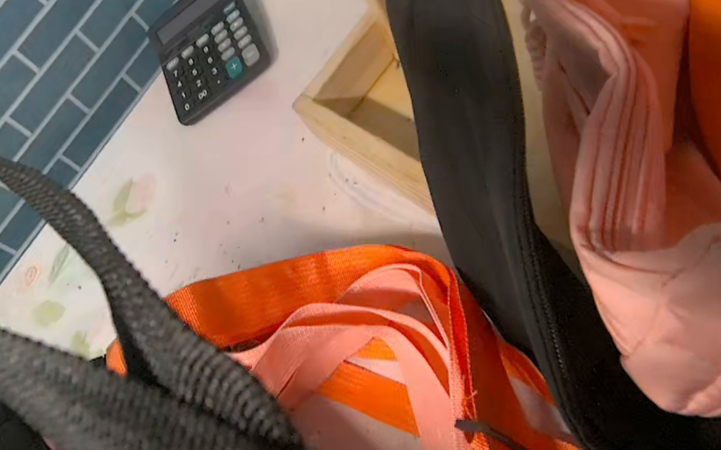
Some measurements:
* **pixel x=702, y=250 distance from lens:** 17.8 cm
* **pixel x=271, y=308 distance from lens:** 39.2 cm
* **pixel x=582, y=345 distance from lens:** 24.2 cm
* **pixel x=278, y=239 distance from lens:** 50.2 cm
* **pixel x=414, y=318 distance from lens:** 38.7 cm
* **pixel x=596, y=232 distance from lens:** 22.3 cm
